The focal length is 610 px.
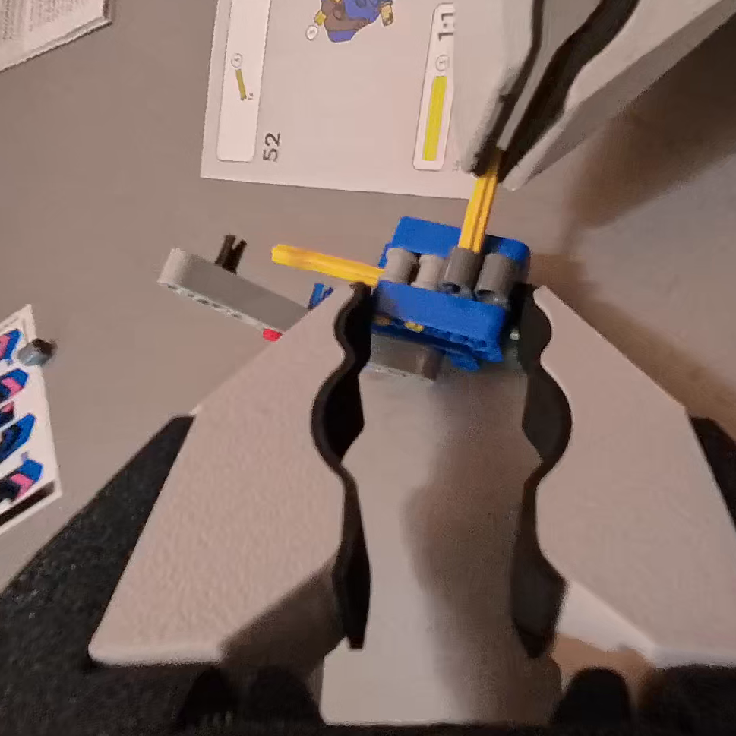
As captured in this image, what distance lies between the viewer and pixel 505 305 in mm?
125

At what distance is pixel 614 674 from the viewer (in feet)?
0.19

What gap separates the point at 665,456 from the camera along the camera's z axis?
83mm

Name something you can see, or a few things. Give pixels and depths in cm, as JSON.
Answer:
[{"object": "grey beam", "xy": [225, 283], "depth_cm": 13.7}, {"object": "open instruction booklet", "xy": [327, 39], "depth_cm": 19.3}, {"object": "grey table", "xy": [122, 229], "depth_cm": 23.6}, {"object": "blue sub-assembly", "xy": [446, 283], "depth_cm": 12.7}]

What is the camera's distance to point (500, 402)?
15.3 centimetres

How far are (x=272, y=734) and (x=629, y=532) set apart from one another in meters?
0.05

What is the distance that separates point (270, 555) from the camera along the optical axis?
0.08 meters

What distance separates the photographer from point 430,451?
0.16m

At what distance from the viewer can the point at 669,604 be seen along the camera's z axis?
0.212ft

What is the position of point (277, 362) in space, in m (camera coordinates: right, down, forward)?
(-0.015, -0.001, 0.110)

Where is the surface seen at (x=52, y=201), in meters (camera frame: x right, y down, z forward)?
(-0.121, -0.066, 0.259)

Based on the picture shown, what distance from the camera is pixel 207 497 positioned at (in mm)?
84
